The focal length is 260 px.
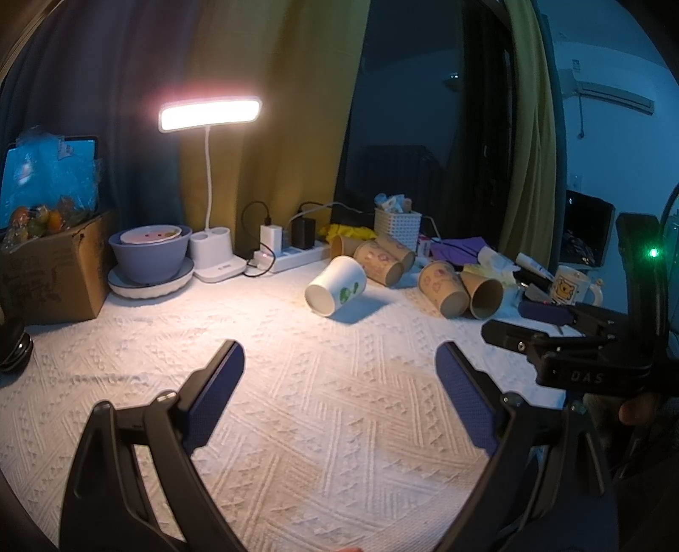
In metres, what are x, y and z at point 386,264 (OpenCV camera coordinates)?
(0.091, -0.021, 0.481)

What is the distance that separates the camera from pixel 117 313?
289 millimetres

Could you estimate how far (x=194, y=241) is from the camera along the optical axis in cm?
43.9

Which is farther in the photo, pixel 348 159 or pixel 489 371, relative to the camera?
pixel 348 159

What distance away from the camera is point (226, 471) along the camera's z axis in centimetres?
14.2

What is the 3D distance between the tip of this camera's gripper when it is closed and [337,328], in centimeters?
23.1

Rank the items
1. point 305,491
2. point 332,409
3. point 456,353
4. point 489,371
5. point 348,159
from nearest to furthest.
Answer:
point 456,353, point 305,491, point 332,409, point 489,371, point 348,159

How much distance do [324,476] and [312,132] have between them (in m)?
0.587

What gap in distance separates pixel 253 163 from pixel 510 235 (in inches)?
45.79

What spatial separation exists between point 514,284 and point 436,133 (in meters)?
0.855

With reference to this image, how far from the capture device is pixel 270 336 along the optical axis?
320mm

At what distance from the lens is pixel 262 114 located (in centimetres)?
45.6

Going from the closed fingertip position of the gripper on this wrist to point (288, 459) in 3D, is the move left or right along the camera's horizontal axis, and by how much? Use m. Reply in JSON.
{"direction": "left", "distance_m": 0.039}

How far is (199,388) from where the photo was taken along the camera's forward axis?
0.075 meters

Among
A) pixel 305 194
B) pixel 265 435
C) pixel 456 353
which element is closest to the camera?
pixel 456 353

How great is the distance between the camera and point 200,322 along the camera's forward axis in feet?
1.050

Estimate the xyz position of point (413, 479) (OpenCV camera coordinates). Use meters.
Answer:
(0.060, 0.161, 0.152)

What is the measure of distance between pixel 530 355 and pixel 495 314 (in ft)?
1.068

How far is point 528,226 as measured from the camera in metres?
0.990

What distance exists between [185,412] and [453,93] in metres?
1.474

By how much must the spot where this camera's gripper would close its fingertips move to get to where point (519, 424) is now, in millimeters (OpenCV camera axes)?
(55, 10, -76)

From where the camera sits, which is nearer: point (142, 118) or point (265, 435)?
point (265, 435)

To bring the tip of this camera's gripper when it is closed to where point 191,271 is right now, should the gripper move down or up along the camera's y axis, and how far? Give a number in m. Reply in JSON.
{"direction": "up", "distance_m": 0.041}

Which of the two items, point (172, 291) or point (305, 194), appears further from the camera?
point (305, 194)

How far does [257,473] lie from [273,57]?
26.65 inches

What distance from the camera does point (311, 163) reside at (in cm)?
54.5

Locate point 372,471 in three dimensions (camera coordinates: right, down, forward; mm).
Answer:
(27, 154, 161)
